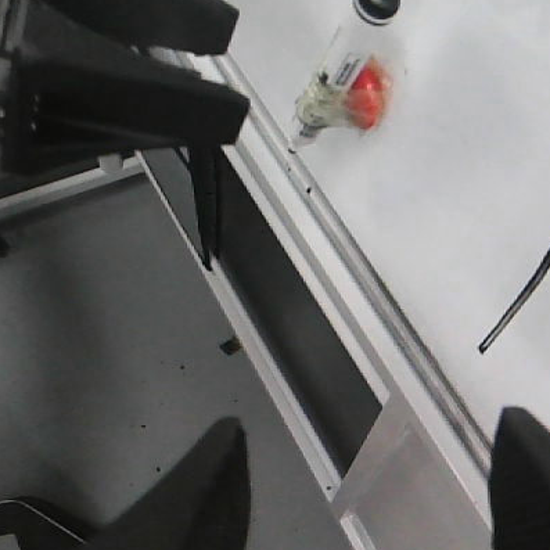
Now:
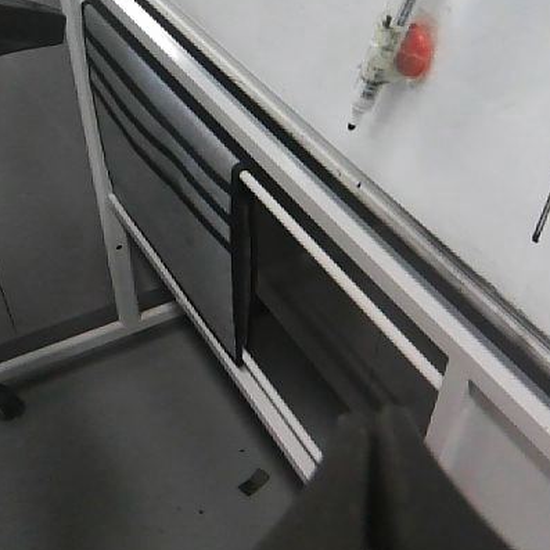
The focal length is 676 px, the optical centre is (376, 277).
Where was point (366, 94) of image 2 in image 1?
[304, 134]
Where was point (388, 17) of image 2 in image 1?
[324, 74]
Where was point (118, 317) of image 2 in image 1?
[100, 166]
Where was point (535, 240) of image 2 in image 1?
[481, 350]
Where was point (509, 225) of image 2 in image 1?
[455, 321]
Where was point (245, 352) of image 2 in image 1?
[214, 258]
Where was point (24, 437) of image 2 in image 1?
[8, 279]
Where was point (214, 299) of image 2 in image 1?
[181, 199]
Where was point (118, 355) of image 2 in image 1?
[102, 199]
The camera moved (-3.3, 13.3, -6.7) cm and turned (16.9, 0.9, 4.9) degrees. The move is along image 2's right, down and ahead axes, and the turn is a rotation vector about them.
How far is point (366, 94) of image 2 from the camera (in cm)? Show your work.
Match in image 1: (304, 134)
Lens distortion: small
Corrected for the turn = (304, 134) rotated by (-16.9, -0.9, -4.9) degrees = (291, 342)
Shift in y = 342 - 94 = 248 px
Pixels from centre = 342 - 277 = 65 px
Depth = (focal length · move down - pixels from centre · move ahead) / shift = (676 · 13.3 - 65 · (-6.7)) / 248 = (8990.8 - (-435.5)) / 248 = 9426.3 / 248 = 38.0 cm
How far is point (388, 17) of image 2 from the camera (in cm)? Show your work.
Match in image 1: (324, 74)
Lens distortion: small
Corrected for the turn = (324, 74) rotated by (-16.9, -0.9, -4.9) degrees = (307, 284)
Shift in y = 284 - 17 = 267 px
Pixels from centre = 284 - 277 = 7 px
Depth = (focal length · move down - pixels from centre · move ahead) / shift = (676 · 13.3 - 7 · (-6.7)) / 267 = (8990.8 - (-46.9)) / 267 = 9037.7 / 267 = 33.8 cm
